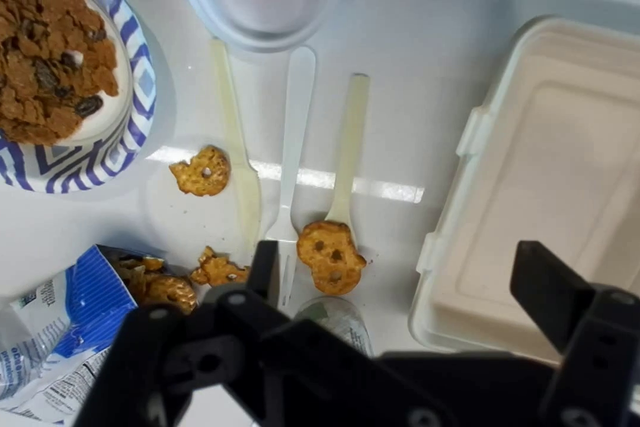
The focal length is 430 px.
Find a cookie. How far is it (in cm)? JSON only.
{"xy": [326, 251], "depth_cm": 31.7}
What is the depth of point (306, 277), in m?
0.337
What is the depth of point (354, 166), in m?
0.298
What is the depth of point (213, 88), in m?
0.288
